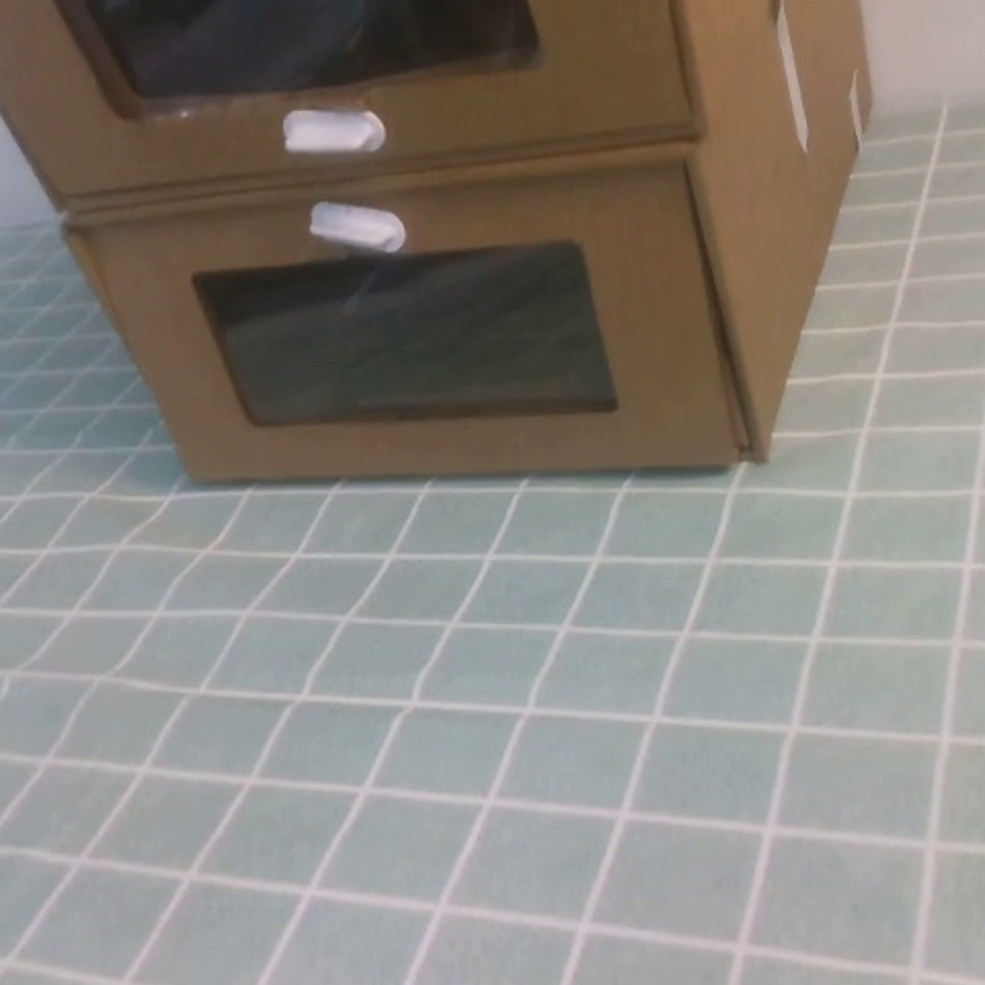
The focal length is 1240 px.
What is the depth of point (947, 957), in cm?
33.3
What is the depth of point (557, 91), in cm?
42.9
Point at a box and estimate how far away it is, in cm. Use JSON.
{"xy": [596, 308], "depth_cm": 48.6}
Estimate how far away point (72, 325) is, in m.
0.811
